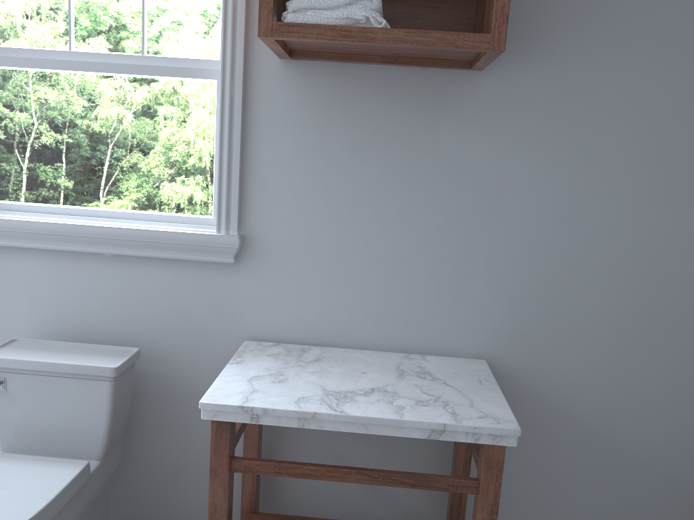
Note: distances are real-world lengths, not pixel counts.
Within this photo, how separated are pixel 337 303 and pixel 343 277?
9 cm

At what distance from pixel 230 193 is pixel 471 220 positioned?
2.63 ft

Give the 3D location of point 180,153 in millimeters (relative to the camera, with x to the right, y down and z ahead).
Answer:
(-3811, -2445, 13766)

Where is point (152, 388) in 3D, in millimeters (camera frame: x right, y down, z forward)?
(-695, 458, 2145)

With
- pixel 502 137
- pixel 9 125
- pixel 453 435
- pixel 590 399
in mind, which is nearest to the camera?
pixel 453 435

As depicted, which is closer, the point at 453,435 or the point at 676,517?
the point at 453,435

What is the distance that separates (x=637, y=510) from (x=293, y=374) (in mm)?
1343

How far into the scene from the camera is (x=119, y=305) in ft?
6.89

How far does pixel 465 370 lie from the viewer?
6.32ft

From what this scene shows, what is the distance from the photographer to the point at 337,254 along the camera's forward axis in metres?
2.03

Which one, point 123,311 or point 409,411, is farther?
point 123,311

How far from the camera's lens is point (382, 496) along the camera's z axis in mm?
2164

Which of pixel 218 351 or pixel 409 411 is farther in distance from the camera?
pixel 218 351

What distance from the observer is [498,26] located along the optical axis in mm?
1543

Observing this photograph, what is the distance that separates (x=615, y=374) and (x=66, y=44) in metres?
14.2

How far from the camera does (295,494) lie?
2184 mm

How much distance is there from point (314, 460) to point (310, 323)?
0.51 meters

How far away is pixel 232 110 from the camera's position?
1951mm

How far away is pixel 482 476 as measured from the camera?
1570 millimetres

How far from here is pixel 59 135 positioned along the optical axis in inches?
516

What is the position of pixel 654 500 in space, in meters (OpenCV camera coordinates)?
(1.08, 0.84, 2.11)

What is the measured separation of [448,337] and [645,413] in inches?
28.5

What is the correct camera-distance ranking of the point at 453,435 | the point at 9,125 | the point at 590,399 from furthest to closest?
1. the point at 9,125
2. the point at 590,399
3. the point at 453,435
